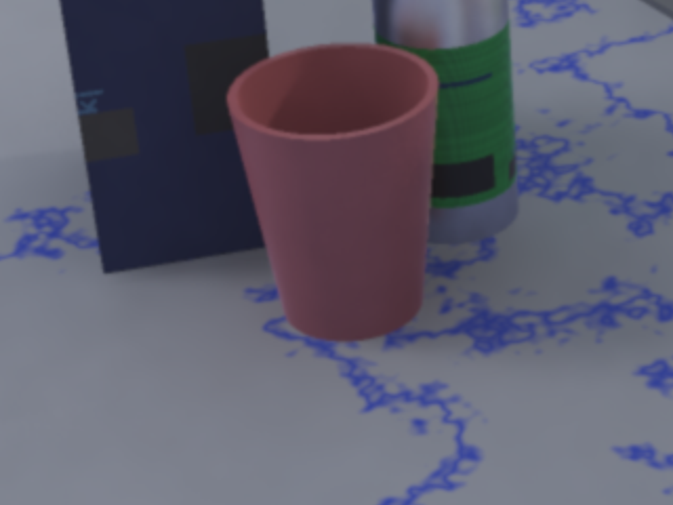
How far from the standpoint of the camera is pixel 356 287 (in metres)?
0.687

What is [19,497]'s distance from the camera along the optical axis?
64.6 centimetres

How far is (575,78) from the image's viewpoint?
849mm

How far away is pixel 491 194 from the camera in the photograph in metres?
0.742
